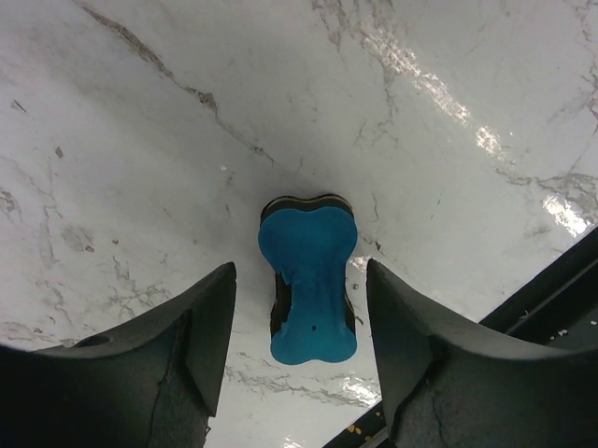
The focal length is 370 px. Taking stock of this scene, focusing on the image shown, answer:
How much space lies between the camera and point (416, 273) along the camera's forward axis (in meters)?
0.17

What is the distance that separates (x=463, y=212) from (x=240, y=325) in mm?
114

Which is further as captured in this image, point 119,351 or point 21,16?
point 21,16

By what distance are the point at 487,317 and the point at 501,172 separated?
73 mm

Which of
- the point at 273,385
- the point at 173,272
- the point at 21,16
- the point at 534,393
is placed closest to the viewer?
the point at 534,393

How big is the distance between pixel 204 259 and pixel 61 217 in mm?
63

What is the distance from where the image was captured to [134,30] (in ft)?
0.42

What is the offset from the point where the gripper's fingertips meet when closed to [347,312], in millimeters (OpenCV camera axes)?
(19, 18, 3)

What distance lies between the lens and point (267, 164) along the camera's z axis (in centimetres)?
14.7

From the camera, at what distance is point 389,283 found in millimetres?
125

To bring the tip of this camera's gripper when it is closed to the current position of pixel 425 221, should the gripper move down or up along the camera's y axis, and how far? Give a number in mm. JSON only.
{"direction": "up", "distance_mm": 20}

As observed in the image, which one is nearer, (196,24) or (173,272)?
(196,24)

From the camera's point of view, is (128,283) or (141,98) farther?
(128,283)

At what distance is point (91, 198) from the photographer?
152 mm

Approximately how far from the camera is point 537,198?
152 mm

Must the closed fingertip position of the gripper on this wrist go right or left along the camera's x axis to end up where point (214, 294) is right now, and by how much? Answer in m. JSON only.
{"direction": "left", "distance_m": 0.026}

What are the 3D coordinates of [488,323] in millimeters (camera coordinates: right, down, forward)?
(90, 48, 178)

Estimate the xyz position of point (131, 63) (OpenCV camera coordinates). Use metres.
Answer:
(-0.063, -0.059, 0.132)

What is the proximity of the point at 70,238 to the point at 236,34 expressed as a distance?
11.2cm

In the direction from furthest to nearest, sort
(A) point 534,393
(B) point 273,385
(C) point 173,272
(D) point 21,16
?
(B) point 273,385, (C) point 173,272, (D) point 21,16, (A) point 534,393

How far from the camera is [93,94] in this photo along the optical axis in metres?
0.14

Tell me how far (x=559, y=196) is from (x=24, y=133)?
0.714ft

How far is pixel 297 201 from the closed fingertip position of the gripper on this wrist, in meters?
0.03

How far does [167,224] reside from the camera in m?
0.16

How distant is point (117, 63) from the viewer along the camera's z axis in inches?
5.21

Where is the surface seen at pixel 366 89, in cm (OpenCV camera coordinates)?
(2.3, -5.1, 13.6)

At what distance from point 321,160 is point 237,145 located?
0.03m
